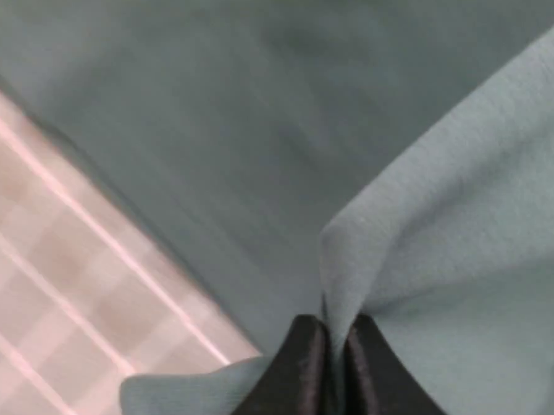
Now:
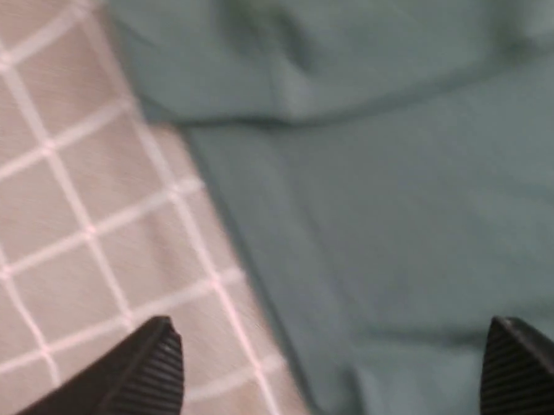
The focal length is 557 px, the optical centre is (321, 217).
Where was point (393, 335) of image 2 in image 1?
[90, 44]
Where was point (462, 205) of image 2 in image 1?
out of view
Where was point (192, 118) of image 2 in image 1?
out of view
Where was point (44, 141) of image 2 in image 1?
out of view
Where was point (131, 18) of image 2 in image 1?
out of view
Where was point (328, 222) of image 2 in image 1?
out of view
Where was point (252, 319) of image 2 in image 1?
out of view
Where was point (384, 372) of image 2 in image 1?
[98, 82]
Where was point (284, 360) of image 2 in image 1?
[19, 109]
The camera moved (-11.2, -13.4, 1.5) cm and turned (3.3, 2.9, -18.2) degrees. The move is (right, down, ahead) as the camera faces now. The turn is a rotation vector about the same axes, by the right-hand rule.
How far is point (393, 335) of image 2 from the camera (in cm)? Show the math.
Same point in image 1: (90, 44)
Lens distortion: small
Without the rotation = (90, 44) rotated by (-3.3, -2.9, 18.2) degrees = (123, 8)
Shift in y = 8 − 335 = -327 px
Pixels from centre = 8 − 217 = -209 px
Depth = (focal length × move down − pixels from centre × move ahead) / shift = (557 × (-13.4) − (-209) × 1.5) / (-327) = (-7463.8 − (-313.5)) / (-327) = -7150.3 / (-327) = 21.9 cm
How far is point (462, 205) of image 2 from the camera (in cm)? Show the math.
Same point in image 1: out of view, so can't triangulate
Depth by eye ≈ 20.8 cm
